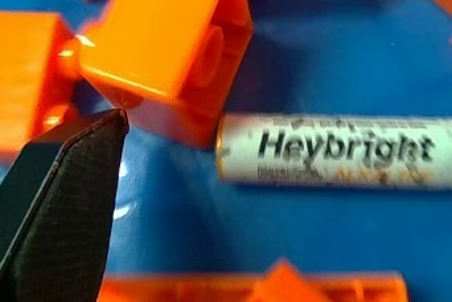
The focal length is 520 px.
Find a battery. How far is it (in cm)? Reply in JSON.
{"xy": [345, 152], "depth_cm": 10.1}
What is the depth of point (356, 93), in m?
0.116
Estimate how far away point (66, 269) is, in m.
0.071
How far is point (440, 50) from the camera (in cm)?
11.8
